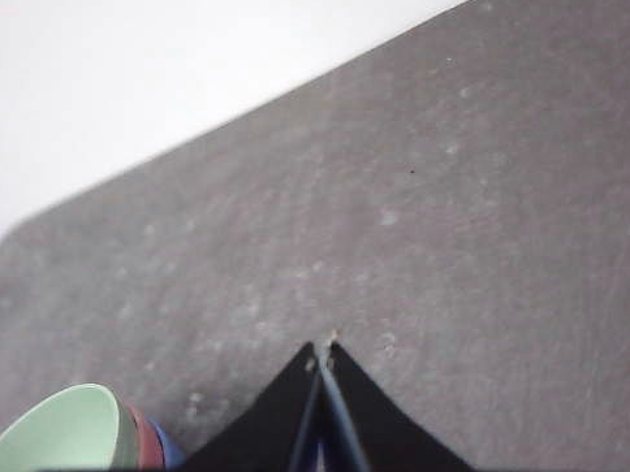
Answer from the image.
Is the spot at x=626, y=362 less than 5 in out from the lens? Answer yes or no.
no
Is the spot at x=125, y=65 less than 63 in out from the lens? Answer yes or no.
yes
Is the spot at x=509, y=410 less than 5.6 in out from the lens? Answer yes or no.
no
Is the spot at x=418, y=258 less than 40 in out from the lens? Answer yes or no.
yes
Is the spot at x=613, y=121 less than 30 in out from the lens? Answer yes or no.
yes
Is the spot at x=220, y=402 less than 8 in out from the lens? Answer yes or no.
no
